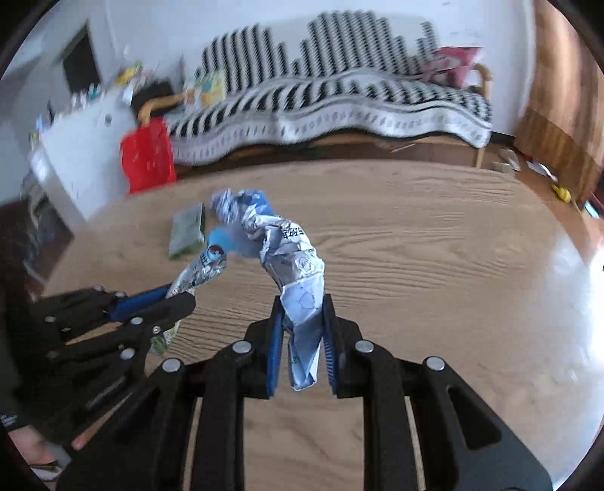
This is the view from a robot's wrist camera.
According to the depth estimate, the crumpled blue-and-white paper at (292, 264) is 0.118 m from the camera.
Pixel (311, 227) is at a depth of 0.288 m.
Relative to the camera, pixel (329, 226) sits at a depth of 0.284 m.
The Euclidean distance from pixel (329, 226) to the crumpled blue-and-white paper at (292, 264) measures 0.174 m.
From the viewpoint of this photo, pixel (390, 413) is 0.047 m away.
